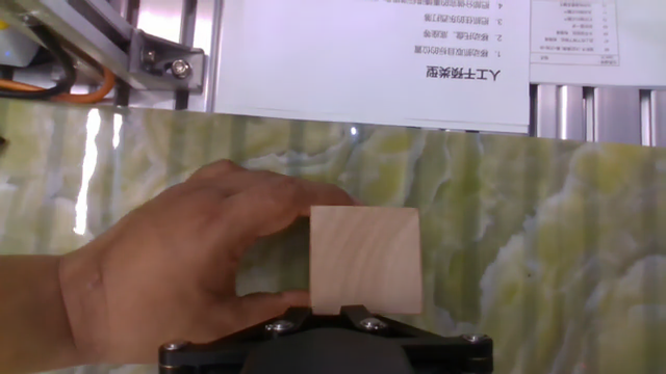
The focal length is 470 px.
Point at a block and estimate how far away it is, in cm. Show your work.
Location: (364, 237)
Edge pixels: (310, 260), (420, 260)
Span in pixels = 420 - 310 = 110 px
Real span ≈ 4.5 cm
Distance = focal length * real span / span in pixels = 470 * 4.5 / 110 = 19.2 cm
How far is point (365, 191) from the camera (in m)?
0.31
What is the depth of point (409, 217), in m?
0.20
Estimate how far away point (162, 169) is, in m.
0.31
